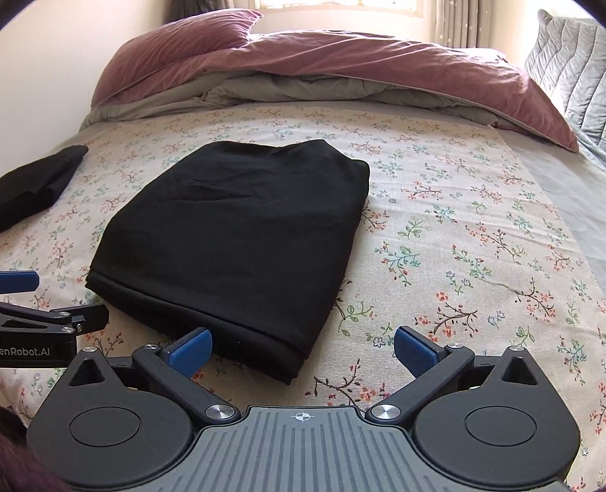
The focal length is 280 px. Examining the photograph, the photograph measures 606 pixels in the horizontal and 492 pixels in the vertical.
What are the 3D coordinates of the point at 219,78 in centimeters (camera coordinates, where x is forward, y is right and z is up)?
(65.4, -24.1, 52.3)

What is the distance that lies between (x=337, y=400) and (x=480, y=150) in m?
0.536

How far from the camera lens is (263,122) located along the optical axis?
54.6 centimetres

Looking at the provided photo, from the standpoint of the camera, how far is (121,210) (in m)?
0.267

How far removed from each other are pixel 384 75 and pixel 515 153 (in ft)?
1.223

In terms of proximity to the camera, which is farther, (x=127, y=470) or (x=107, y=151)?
(x=107, y=151)

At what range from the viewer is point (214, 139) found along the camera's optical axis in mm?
500

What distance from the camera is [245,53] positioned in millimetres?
609

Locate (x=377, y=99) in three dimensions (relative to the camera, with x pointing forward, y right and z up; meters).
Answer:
(0.654, 0.198, 0.437)

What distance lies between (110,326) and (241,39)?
2.783 ft

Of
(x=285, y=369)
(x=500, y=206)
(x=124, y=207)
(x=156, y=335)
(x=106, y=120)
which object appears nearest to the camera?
(x=285, y=369)

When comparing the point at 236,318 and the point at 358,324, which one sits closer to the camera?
the point at 236,318

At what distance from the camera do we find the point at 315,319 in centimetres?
19.6

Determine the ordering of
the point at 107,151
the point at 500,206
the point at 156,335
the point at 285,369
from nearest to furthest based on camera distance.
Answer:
the point at 285,369 < the point at 156,335 < the point at 500,206 < the point at 107,151

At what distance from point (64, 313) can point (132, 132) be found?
71.7cm

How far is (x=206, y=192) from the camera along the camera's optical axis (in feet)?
0.986

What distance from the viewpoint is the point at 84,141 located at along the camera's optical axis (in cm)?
65.1

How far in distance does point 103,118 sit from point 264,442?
4.068ft

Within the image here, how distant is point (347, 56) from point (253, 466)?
79.4 centimetres

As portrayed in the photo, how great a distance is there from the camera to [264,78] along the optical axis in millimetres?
642

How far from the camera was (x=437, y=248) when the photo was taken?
271 mm

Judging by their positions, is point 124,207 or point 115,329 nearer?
point 115,329

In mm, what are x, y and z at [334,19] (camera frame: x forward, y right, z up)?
(1717, 259, 2046)
